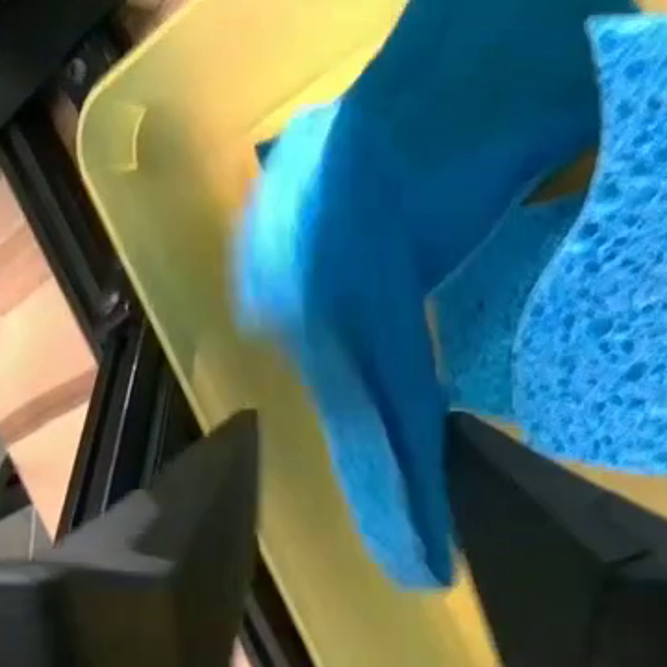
the yellow tray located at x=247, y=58 forward separation from the gripper tips along the tool axis	0.089 m.
end effector lateral offset to the yellow tray	0.027 m left.
Vertical TCP aim correction toward the yellow tray (wrist cam)	Up.
